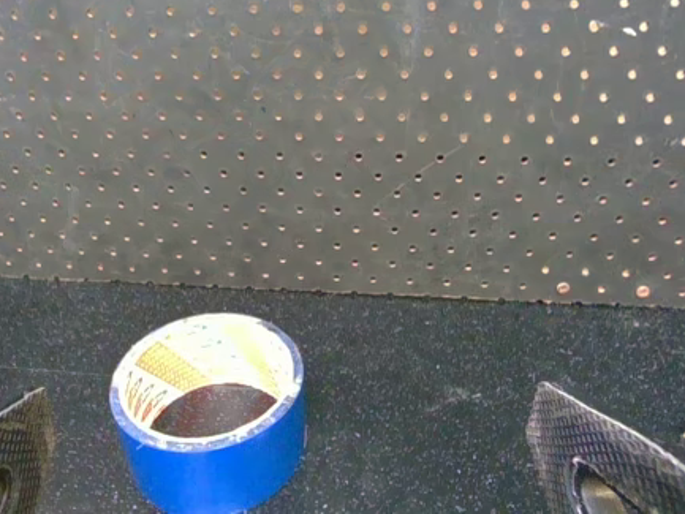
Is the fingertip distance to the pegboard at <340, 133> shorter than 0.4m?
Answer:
Yes.
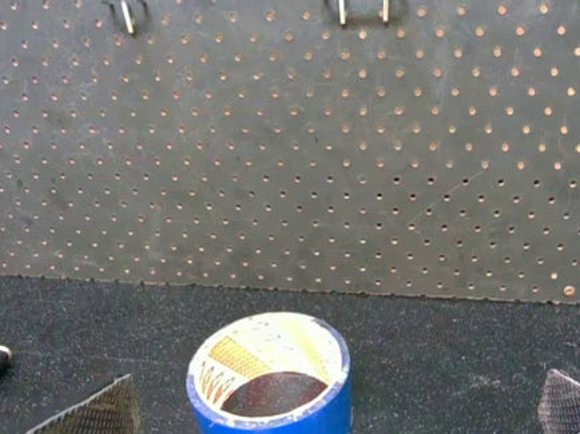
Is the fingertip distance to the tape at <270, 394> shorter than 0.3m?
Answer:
Yes.
